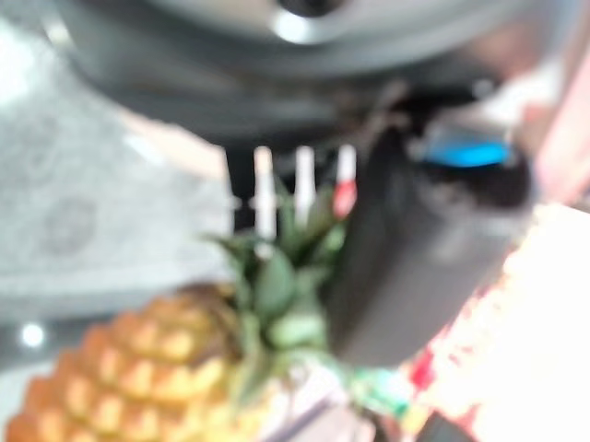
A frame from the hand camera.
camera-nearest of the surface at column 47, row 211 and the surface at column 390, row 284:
The surface at column 390, row 284.
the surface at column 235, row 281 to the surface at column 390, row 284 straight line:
7.6 cm.
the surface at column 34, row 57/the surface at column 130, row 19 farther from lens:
The surface at column 34, row 57.
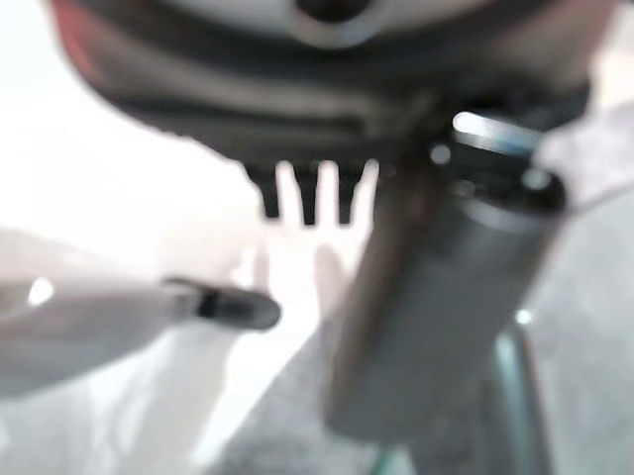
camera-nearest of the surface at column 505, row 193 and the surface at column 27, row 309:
The surface at column 505, row 193.
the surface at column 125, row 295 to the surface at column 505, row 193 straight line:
25.3 cm.
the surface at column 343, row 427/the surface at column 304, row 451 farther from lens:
The surface at column 304, row 451.
